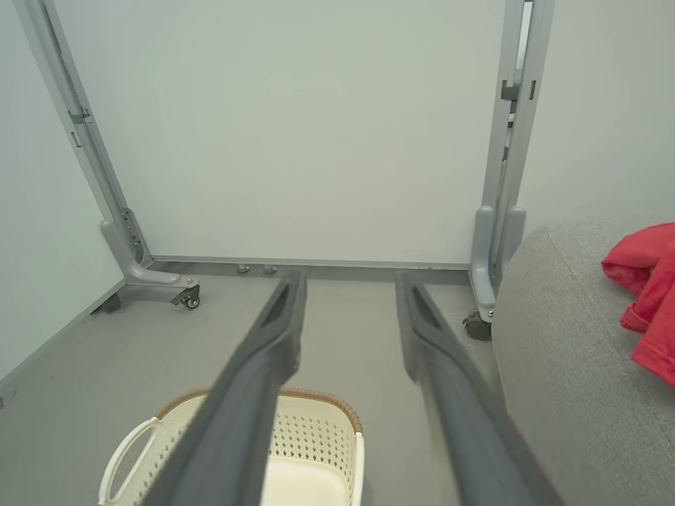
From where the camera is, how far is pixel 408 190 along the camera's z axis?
2.633 feet

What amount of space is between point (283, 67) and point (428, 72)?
30.0cm

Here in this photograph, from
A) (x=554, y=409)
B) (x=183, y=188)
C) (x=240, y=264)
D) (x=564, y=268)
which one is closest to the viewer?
(x=554, y=409)

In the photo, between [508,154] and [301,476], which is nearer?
[301,476]

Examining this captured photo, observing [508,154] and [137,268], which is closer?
[508,154]

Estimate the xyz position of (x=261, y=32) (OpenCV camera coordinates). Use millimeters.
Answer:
(-154, -449, 692)

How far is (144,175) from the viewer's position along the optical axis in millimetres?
906

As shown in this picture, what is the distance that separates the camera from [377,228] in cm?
86.5

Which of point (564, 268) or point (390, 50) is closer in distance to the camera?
point (564, 268)

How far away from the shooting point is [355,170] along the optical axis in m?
0.801

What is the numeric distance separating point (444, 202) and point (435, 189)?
37 millimetres

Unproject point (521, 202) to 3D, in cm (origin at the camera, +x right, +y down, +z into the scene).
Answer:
(41.1, -11.2, 76.6)

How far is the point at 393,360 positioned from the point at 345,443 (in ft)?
0.852

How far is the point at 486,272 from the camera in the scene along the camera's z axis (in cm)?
81.1

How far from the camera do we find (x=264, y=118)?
0.778m

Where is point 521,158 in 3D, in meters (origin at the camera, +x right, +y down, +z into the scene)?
(0.388, -0.199, 0.721)

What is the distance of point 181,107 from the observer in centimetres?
79.7

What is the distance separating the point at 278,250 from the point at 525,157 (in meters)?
0.637

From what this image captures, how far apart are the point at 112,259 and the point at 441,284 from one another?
0.867 m

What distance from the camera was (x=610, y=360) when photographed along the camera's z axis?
293 mm

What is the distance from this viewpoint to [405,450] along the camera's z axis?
21.78 inches

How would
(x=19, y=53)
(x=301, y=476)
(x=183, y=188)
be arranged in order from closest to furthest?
(x=301, y=476) < (x=19, y=53) < (x=183, y=188)

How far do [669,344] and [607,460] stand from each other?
0.099 meters
